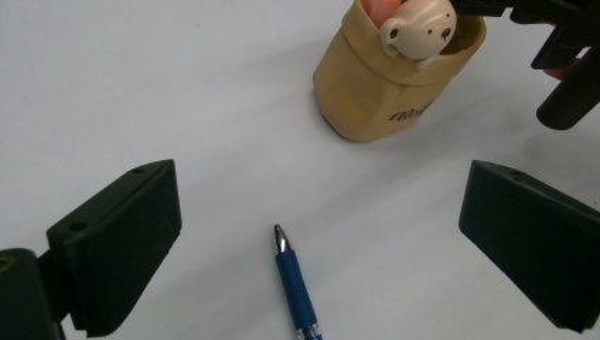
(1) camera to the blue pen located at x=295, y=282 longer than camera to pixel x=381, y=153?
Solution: No.
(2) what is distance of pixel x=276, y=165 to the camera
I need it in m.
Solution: 0.198m from the camera.
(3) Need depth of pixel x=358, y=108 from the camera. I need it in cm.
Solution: Estimated at 18.7cm.
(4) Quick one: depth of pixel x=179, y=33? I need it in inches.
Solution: The depth is 9.0in.
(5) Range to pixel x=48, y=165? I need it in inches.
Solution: Maybe 6.8in.
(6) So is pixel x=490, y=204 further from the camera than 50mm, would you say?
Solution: Yes.
